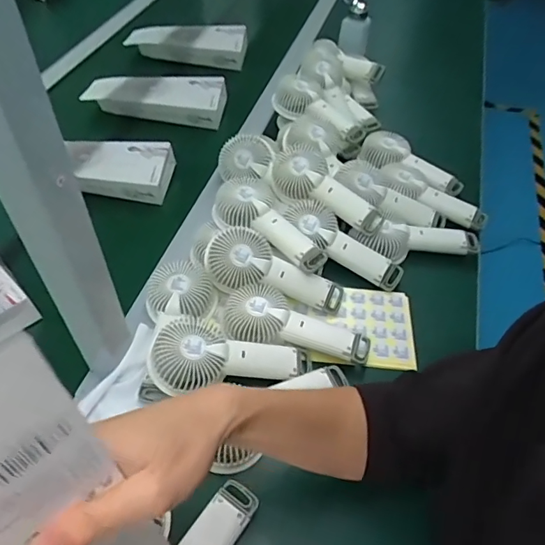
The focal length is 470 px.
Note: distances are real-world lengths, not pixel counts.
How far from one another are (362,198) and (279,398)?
0.384m

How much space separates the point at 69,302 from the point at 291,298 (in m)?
0.269

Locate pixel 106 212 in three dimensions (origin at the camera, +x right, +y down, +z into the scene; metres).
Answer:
(-0.263, -0.095, 0.747)

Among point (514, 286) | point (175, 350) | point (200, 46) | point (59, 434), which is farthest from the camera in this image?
point (514, 286)

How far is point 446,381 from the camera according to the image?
376mm

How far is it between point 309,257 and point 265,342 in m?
0.120

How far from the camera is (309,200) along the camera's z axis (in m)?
0.666

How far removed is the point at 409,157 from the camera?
2.464 feet

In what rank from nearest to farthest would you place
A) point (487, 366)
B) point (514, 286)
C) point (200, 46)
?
1. point (487, 366)
2. point (200, 46)
3. point (514, 286)

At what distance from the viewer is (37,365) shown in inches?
6.93

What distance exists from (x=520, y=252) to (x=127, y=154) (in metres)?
1.299

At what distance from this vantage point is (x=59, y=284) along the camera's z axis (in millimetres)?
423

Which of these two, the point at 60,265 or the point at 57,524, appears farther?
the point at 60,265

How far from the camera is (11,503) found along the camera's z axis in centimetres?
20.2

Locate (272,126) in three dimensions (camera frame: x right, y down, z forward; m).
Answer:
(-0.001, -0.268, 0.861)

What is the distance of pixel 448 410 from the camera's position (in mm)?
360

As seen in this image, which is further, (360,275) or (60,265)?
(360,275)

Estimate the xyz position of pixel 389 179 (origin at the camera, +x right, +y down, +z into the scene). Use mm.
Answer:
(176, -141, 708)

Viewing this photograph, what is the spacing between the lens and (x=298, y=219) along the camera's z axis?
25.04 inches

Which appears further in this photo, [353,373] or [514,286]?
[514,286]

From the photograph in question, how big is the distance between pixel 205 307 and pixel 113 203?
265 millimetres

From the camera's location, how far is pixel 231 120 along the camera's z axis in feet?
3.300

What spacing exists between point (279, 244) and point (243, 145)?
0.193 metres
